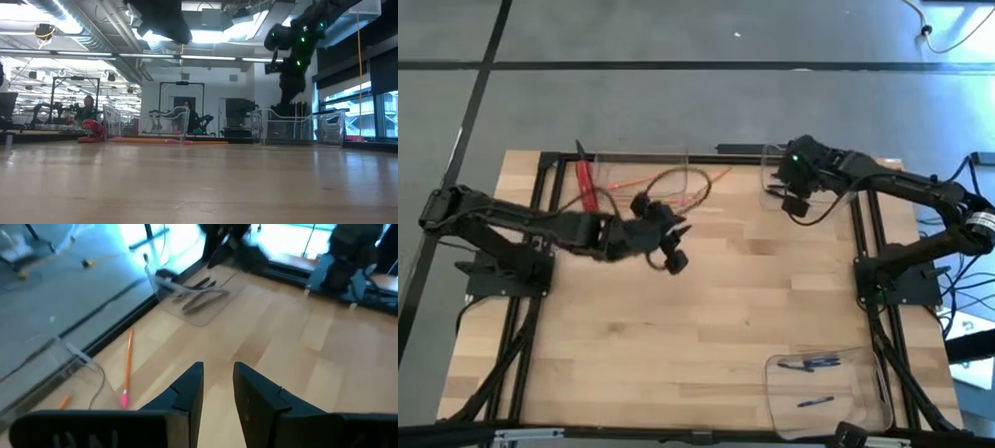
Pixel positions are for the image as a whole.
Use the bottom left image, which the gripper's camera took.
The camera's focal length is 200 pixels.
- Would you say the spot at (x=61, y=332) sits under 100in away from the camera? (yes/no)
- Yes.
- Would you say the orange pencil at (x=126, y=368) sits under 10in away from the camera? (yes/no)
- No.
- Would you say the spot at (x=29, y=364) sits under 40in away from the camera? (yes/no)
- No.
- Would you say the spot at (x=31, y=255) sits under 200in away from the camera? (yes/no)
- Yes.
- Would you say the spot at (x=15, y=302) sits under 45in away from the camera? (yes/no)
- No.
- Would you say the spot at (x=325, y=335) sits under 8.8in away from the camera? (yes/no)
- No.
